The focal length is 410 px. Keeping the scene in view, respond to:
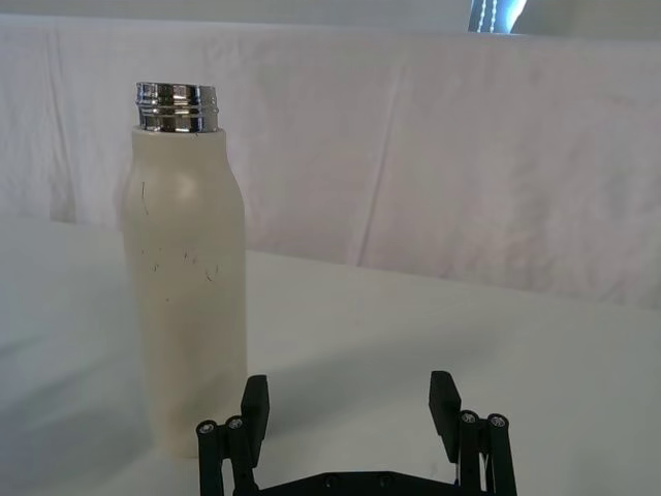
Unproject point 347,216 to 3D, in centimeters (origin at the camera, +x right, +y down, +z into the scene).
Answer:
(1.9, -5.6, 59.6)

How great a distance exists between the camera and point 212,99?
0.209 meters

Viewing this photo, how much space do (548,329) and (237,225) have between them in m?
0.375

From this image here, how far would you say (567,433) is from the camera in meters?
0.302

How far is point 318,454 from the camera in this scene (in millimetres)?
272

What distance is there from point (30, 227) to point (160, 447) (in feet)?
1.790

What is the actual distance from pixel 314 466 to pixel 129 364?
0.616 ft

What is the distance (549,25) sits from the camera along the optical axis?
0.652 meters

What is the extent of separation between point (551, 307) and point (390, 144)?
0.290 meters

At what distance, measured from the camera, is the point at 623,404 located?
337 millimetres

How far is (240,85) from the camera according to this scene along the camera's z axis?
56.9cm

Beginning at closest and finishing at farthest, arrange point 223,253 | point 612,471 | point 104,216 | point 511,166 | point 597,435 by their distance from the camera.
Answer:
1. point 223,253
2. point 612,471
3. point 597,435
4. point 511,166
5. point 104,216

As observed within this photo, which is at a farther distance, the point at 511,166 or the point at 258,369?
the point at 511,166

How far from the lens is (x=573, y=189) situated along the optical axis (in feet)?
1.718

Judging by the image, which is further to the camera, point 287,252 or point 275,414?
point 287,252

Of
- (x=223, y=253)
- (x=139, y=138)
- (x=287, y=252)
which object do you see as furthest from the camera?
(x=287, y=252)

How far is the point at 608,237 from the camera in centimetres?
53.5

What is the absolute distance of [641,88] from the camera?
1.553 feet

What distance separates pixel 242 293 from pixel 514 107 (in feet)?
1.429

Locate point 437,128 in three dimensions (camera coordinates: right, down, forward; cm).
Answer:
(13.5, -16.5, 53.1)

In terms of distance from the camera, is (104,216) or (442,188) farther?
(104,216)

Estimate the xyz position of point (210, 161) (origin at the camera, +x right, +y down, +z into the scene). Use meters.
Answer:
(-0.063, -0.048, 0.208)

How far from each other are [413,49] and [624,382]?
1.415 feet
